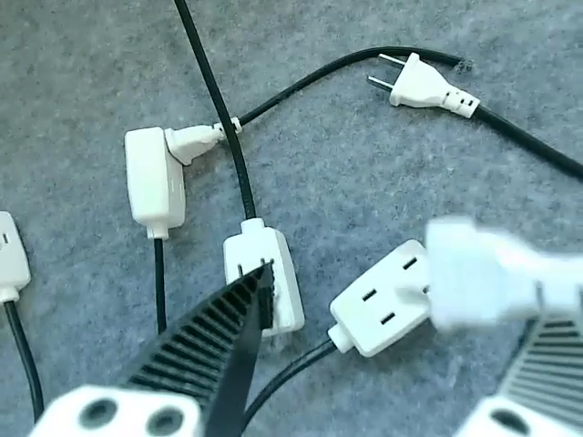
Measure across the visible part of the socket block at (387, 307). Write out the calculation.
Real size ≈ 3.1 cm
Opposite edges: (362, 275), (407, 332)
Size in pixels = sqrt((407 - 362)^2 + (332 - 275)^2) = 73 px
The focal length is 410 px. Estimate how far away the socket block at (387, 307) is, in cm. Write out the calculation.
Distance from the camera = focal length * real size / size in pixels = 410 * 3.1 / 73 = 17.4 cm
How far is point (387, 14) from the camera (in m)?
0.250
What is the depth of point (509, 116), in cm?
21.0
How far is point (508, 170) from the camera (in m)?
0.203
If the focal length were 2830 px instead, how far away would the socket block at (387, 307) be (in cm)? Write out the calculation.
Distance from the camera = focal length * real size / size in pixels = 2830 * 3.1 / 73 = 120.2 cm
